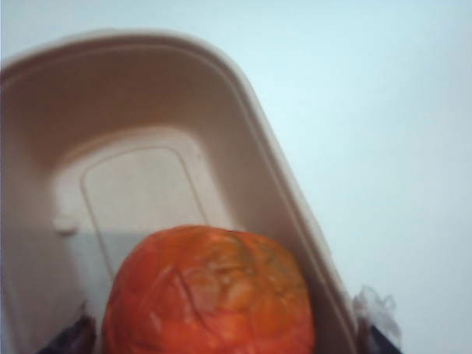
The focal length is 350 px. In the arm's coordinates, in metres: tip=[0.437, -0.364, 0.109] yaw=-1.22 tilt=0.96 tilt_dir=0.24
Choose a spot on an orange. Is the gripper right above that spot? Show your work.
Orange: pixel (208, 300)
Spot straight below the gripper: (221, 329)
Error right in the image: about -0.005 m
Error up in the image: about 0.007 m
Image right, in the arm's axes = (cos(yaw), sin(yaw)) = (cos(-1.22), sin(-1.22)) = (0.344, -0.939)
Image up, in the arm's axes = (-sin(yaw), cos(yaw)) = (0.939, 0.344)
Move = error right * image right + error up * image up = -0.005 * (0.344, -0.939) + 0.007 * (0.939, 0.344) = (0.005, 0.007) m
Goal = tip + move = (0.437, -0.364) + (0.005, 0.007) = (0.442, -0.357) m
Length of the move = sqrt(0.005^2 + 0.007^2) = 0.009 m
Lined up (within 0.02 m)? 0.009 < 0.02, so yes
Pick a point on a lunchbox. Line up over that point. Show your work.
Lunchbox: pixel (288, 195)
Spot straight below the gripper: (221, 329)
Error right in the image: about 0.026 m
Error up in the image: about 0.053 m
Image right, in the arm's axes = (cos(yaw), sin(yaw)) = (cos(-1.22), sin(-1.22)) = (0.344, -0.939)
Image up, in the arm's axes = (-sin(yaw), cos(yaw)) = (0.939, 0.344)
Move = error right * image right + error up * image up = 0.026 * (0.344, -0.939) + 0.053 * (0.939, 0.344) = (0.059, -0.006) m
Goal = tip + move = (0.437, -0.364) + (0.059, -0.006) = (0.496, -0.370) m
Length of the move = sqrt(0.059^2 + (-0.006)^2) = 0.059 m
Lined up already (within 0.02 m)? 0.059 >= 0.02, so no
